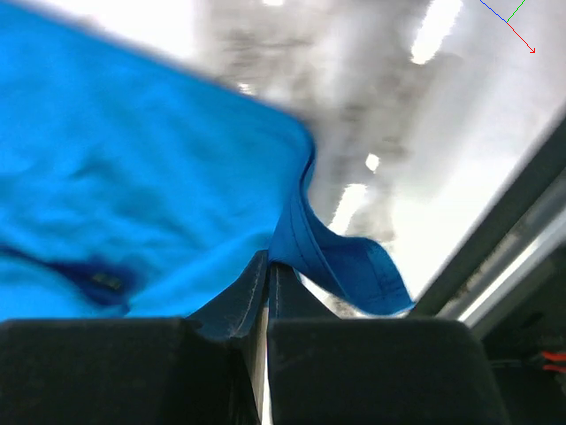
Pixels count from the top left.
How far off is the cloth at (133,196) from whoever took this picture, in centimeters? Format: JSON {"result_cm": 19.1}
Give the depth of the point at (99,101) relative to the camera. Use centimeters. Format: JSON {"result_cm": 16.4}
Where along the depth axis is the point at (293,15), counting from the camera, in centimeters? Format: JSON {"result_cm": 13.6}
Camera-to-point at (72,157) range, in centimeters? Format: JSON {"result_cm": 18.3}
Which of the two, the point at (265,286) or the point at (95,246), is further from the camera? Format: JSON {"result": "point at (95,246)"}
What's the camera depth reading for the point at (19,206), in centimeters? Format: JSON {"result_cm": 20.7}
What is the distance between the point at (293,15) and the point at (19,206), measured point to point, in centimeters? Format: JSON {"result_cm": 19.4}
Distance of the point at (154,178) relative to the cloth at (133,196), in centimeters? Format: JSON {"result_cm": 1.9}
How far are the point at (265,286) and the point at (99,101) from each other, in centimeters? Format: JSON {"result_cm": 12.6}
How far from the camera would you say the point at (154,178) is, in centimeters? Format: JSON {"result_cm": 18.3}
